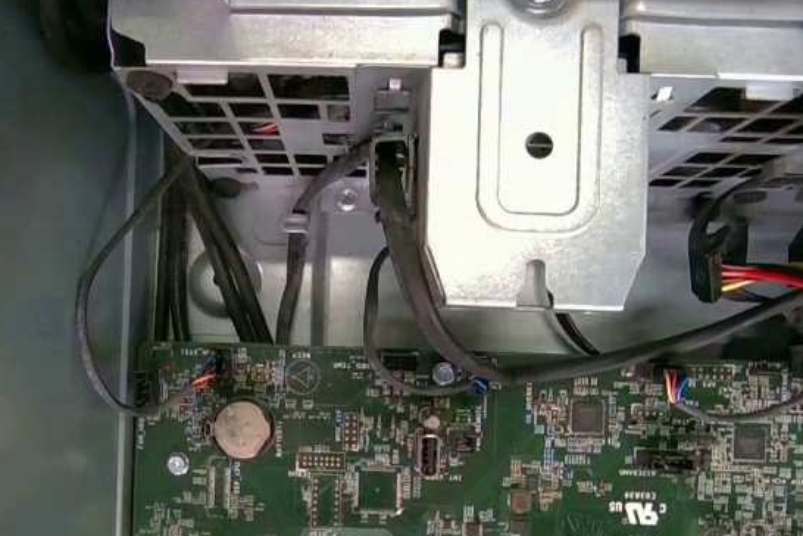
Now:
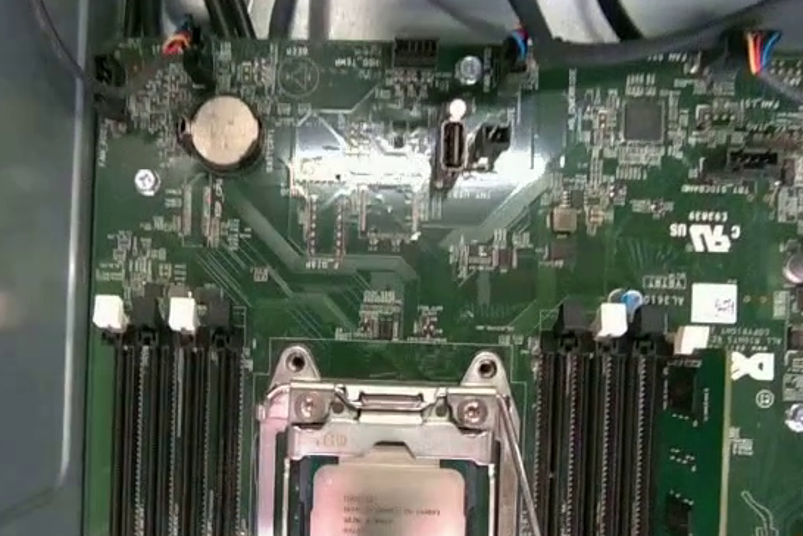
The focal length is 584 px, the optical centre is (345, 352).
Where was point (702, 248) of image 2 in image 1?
[635, 521]
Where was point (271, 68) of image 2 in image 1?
[279, 369]
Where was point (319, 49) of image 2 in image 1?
[320, 354]
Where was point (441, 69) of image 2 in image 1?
[421, 372]
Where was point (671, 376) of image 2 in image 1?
out of view
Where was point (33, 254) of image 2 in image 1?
out of view
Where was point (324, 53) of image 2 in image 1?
[324, 358]
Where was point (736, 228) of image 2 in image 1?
[663, 505]
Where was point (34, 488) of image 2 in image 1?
out of view
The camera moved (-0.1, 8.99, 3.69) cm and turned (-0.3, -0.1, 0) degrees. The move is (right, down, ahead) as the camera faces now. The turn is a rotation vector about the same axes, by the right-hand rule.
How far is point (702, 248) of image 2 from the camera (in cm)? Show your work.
In image 1: (635, 521)
Lens distortion: small
Corrected for the turn = (635, 521) rotated by (0.3, 0.1, 0) degrees = (636, 518)
Disparity in y = 518 - 248 = 270 px
Pixels from centre = 518 - 352 = 166 px
Depth = (focal length * move down - pixels from centre * move ahead) / disparity = (584 * 8.99 - 166 * 3.69) / 270 = (5250.16 - 612.54) / 270 = 4637.62 / 270 = 17.2 cm
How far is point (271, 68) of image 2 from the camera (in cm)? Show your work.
In image 1: (279, 369)
Lens distortion: small
Corrected for the turn = (279, 369) rotated by (0.3, 0.1, 0) degrees = (280, 366)
Disparity in y = 366 - 68 = 298 px
Pixels from centre = 366 - 352 = 14 px
Depth = (focal length * move down - pixels from centre * move ahead) / disparity = (584 * 8.99 - 14 * 3.69) / 298 = (5250.16 - 51.66) / 298 = 5198.5 / 298 = 17.4 cm
